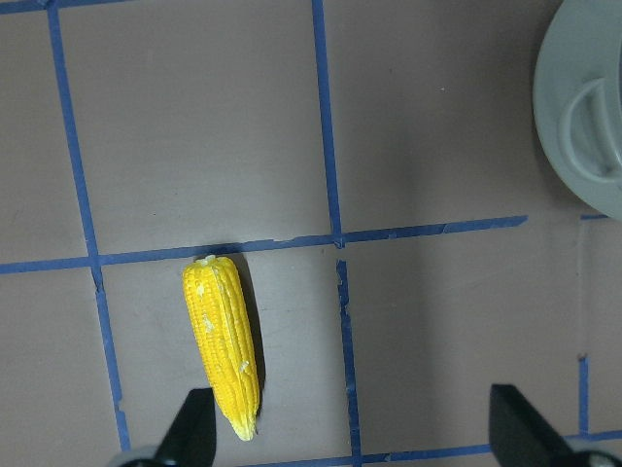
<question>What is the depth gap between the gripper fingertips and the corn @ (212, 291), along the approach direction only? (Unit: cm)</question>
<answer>Looks like 23.8cm.</answer>
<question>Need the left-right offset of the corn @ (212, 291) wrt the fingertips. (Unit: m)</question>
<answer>About 0.104m to the left.</answer>
